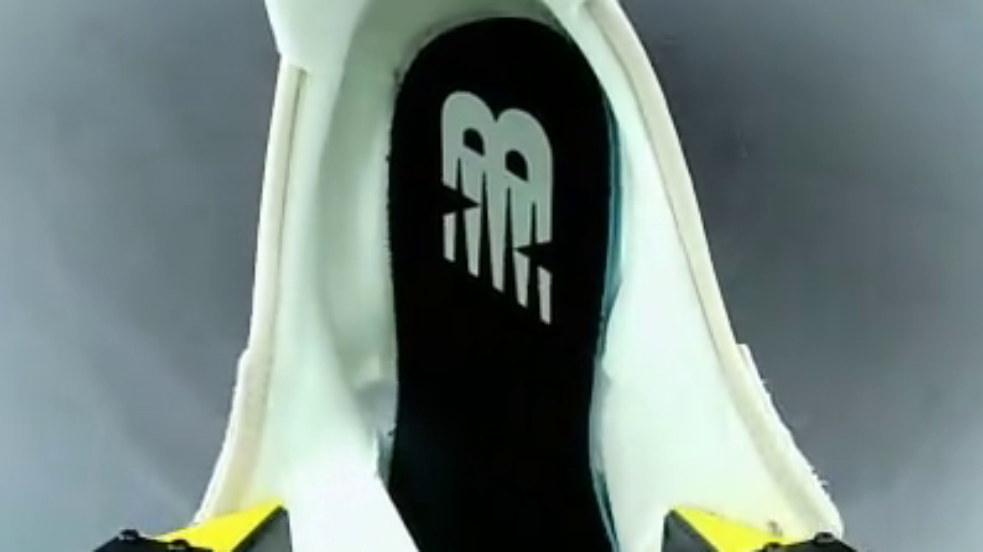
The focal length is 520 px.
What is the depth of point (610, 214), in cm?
12.5
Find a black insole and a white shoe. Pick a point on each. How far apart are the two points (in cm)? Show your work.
Black insole: at (501, 142), depth: about 12.9 cm
White shoe: at (486, 248), depth: about 13.8 cm
Difference across the image: about 2.7 cm
Depth difference = 13.8 - 12.9 = 0.9 cm
Straight-line distance = sqrt(difference across the image^2 + depth difference^2) = sqrt(2.7^2 + 0.9^2) = 2.8 cm
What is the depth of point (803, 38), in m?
0.149
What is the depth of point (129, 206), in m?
0.189
